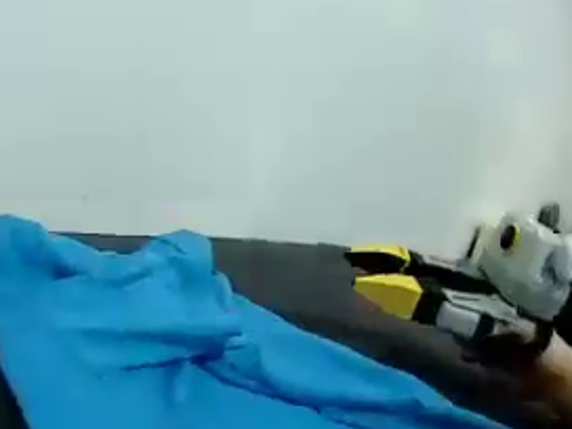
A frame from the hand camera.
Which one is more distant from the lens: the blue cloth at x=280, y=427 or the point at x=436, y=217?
The point at x=436, y=217
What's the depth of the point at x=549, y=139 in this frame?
171.7 cm
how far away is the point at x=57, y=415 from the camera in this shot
16.8 cm
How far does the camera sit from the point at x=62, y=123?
44.5 cm
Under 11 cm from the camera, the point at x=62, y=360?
No
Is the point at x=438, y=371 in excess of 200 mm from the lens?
Yes
